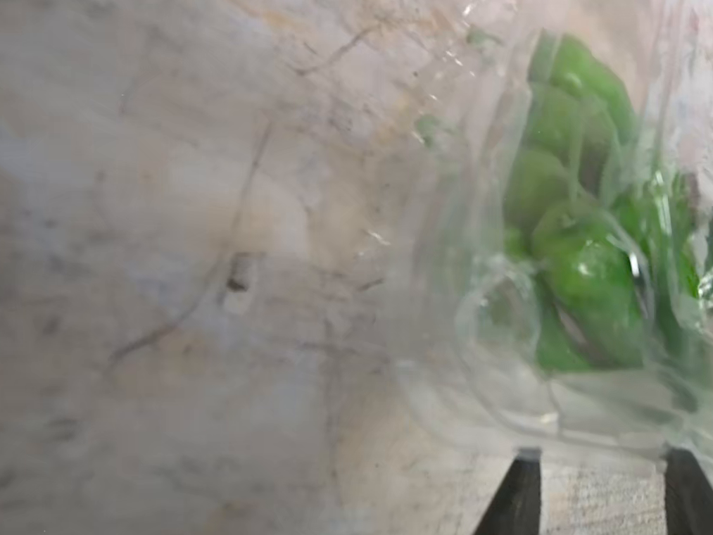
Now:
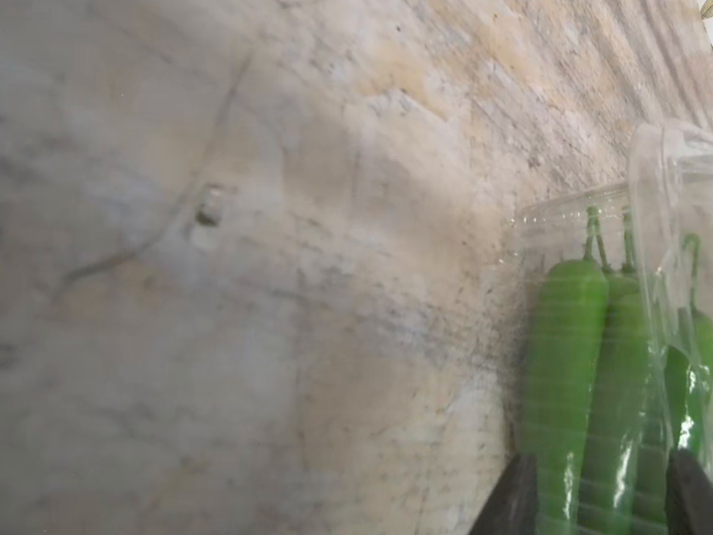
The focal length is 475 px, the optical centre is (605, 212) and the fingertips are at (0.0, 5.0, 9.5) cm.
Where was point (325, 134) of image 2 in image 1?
[346, 189]
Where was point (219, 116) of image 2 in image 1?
[244, 188]
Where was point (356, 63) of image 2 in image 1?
[374, 114]
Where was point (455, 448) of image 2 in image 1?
[488, 474]
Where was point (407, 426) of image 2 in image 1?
[437, 456]
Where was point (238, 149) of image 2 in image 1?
[264, 216]
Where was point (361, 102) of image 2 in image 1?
[380, 151]
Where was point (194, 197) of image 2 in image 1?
[225, 266]
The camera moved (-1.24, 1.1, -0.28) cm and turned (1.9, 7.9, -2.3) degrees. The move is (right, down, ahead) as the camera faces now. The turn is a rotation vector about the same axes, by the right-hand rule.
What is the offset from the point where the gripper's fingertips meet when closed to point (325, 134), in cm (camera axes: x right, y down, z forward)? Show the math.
Same point in image 1: (346, 189)
Lens distortion: small
Without the rotation = (346, 189) rotated by (-1.9, -7.9, 2.3) degrees = (255, 191)
Shift in x = 255 - 325 = -70 px
Pixels from centre = 255 - 605 = -350 px
Depth = (focal length * move right - pixels from centre * move ahead) / shift = (475 * (-1.24) - (-350) * (-0.28)) / (-70) = (-589 - 98) / (-70) = -687 / (-70) = 9.8 cm
Right of the camera = (x - centre x) * depth / focal length = (325 - 605) * 9.8 / 475 = -5.8 cm
Down from the camera = (y - centre y) * depth / focal length = (134 - 212) * 9.8 / 475 = -1.6 cm
Offset = (right, down, depth) - fingertips = (-5.8, -1.6, 9.8) - (0.0, 5.0, 9.5) = (-5.8, -6.6, 0.3) cm
Would the fingertips close on that exact spot? no
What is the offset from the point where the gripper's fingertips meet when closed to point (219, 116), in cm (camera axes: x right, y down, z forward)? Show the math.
Same point in image 1: (244, 188)
Lens distortion: small
Without the rotation = (244, 188) rotated by (-1.9, -7.9, 2.3) degrees = (130, 184)
Shift in x = 130 - 219 = -89 px
Pixels from centre = 130 - 605 = -475 px
Depth = (focal length * move right - pixels from centre * move ahead) / shift = (475 * (-1.24) - (-475) * (-0.28)) / (-89) = (-589 - 133) / (-89) = -722 / (-89) = 8.1 cm
Right of the camera = (x - centre x) * depth / focal length = (219 - 605) * 8.1 / 475 = -6.6 cm
Down from the camera = (y - centre y) * depth / focal length = (116 - 212) * 8.1 / 475 = -1.6 cm
Offset = (right, down, depth) - fingertips = (-6.6, -1.6, 8.1) - (0.0, 5.0, 9.5) = (-6.6, -6.6, -1.4) cm
Would the fingertips close on that exact spot? no
